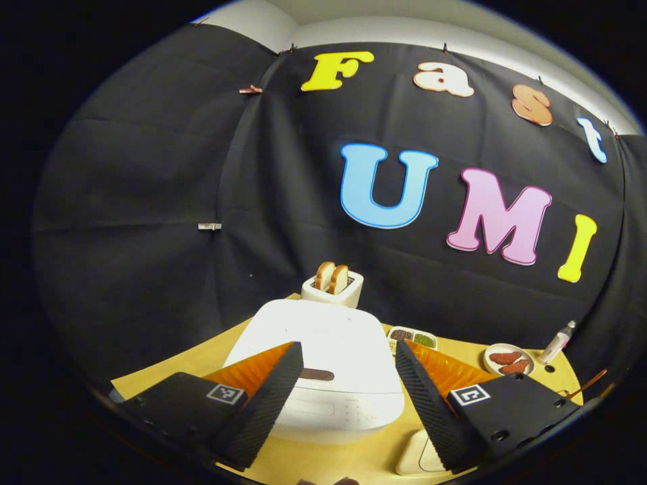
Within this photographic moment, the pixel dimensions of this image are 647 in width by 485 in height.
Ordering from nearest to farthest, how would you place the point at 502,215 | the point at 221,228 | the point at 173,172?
the point at 502,215
the point at 173,172
the point at 221,228

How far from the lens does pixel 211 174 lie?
0.743m

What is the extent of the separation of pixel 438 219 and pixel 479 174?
227 millimetres

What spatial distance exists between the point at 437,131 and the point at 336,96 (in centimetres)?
40.3

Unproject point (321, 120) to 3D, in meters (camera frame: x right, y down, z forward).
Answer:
(-0.022, -0.505, 0.671)

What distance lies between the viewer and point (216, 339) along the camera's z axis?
463 mm

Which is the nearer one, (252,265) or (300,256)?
(300,256)

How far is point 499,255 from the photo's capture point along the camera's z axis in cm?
52.2

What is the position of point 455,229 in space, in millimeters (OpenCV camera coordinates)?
(405, -48, 574)

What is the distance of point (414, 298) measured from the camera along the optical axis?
25.30 inches

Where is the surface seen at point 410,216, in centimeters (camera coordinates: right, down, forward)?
(26.5, -9.2, 62.0)

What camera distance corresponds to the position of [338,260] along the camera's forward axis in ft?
2.371

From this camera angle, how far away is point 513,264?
500 mm

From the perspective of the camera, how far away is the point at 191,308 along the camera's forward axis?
2.516ft

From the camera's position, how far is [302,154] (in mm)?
720

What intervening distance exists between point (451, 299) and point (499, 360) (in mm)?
304

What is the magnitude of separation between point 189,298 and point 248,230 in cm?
42.3

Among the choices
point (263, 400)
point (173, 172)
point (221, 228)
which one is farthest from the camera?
point (221, 228)

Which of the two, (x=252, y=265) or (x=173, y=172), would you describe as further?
(x=252, y=265)

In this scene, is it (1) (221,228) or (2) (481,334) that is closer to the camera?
(2) (481,334)

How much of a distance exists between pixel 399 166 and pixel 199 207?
75.1 centimetres

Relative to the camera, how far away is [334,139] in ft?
2.185

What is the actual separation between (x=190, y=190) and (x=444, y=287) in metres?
0.984
